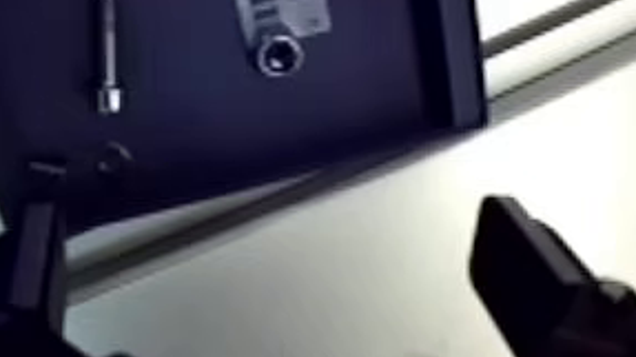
From the viewpoint of this photo, the long slim bolt at pixel (109, 52) is 32.5 centimetres away.
From the viewpoint of this photo, the point at (375, 14) is 35.1 centimetres away.
From the viewpoint of this photo, the point at (457, 136) is 36.1 centimetres away.
